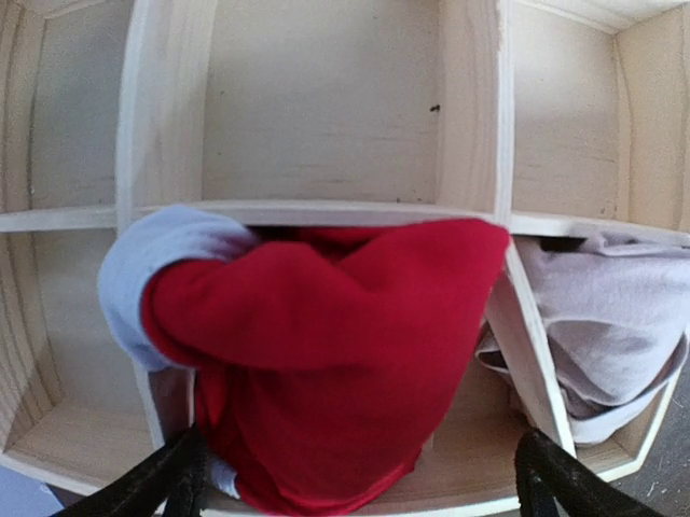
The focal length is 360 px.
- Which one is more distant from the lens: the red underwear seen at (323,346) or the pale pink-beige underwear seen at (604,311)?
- The pale pink-beige underwear
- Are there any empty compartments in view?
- Yes, some of the compartments are empty.
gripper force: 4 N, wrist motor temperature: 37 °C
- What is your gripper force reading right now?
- My gripper force reading is 4 N.
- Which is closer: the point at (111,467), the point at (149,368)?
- The point at (149,368)
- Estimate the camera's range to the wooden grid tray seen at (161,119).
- 7.7 centimeters
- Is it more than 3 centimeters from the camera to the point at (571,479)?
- Yes
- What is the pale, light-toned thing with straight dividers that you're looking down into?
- A wooden compartment tray
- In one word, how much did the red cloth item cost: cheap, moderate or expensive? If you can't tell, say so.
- Unknown
